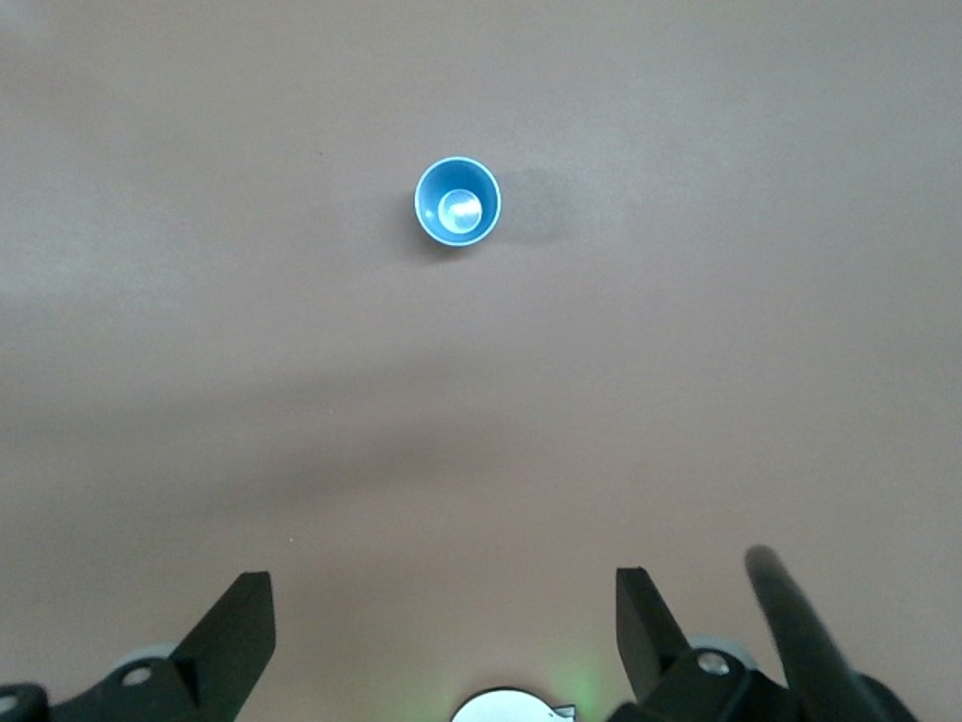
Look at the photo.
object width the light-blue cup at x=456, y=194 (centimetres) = 8
